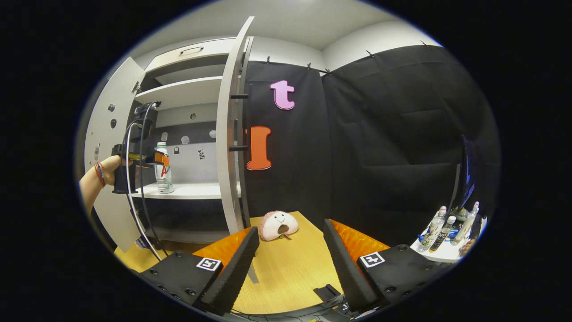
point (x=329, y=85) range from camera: 1038 millimeters
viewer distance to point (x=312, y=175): 1025 millimeters
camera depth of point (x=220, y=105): 171 millimeters
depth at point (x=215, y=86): 434 millimeters
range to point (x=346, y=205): 993 millimeters
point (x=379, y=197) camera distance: 777 millimeters
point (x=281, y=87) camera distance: 911 millimeters
